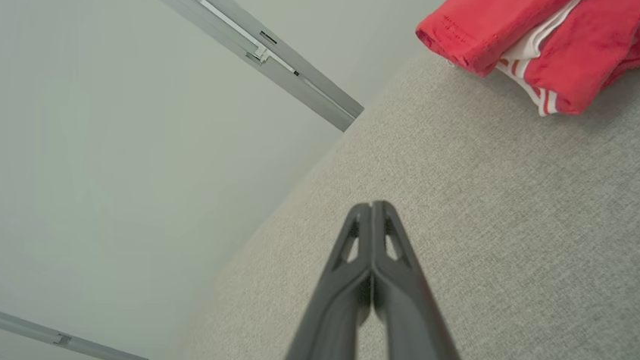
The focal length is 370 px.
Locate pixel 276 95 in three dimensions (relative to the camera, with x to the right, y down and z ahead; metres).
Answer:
(-0.090, -0.178, 0.802)

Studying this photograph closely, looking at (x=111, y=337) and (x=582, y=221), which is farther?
(x=111, y=337)

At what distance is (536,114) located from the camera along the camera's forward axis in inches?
8.89

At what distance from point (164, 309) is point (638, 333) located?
3.808 ft

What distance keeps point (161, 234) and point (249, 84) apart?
44.8 centimetres

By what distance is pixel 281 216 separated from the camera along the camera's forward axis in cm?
49.1

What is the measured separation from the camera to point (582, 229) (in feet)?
0.558

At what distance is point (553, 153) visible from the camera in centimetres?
20.3

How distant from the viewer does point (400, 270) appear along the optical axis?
0.077m

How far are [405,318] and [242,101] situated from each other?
78.0cm

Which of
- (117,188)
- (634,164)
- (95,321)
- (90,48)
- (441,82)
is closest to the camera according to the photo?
(634,164)

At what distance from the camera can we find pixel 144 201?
912 millimetres

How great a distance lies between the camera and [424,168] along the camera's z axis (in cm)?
29.0

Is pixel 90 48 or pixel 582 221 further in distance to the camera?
pixel 90 48

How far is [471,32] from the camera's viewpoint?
0.760 feet

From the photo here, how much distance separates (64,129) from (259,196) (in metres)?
0.418

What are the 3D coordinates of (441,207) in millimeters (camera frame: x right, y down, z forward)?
(84, 19, 252)

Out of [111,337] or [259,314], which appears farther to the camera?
[111,337]

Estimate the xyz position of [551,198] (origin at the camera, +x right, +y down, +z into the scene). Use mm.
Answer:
(125, 10, 190)

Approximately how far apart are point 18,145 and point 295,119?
0.568 metres

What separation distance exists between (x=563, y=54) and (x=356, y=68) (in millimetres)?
629

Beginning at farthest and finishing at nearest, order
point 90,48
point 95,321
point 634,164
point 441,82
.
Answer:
point 95,321 > point 90,48 > point 441,82 > point 634,164

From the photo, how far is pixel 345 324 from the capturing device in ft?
0.228
